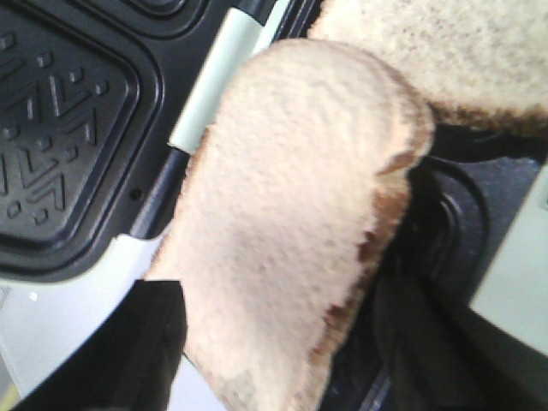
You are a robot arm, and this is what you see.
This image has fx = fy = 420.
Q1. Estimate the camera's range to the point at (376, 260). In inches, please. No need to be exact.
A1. 5in

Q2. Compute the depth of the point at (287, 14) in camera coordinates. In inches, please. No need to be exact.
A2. 8in

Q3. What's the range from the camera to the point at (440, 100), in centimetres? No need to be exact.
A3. 15cm

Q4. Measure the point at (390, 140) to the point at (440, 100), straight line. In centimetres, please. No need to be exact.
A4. 3cm

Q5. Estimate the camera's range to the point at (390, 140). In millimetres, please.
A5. 135mm

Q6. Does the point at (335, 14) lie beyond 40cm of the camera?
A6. no

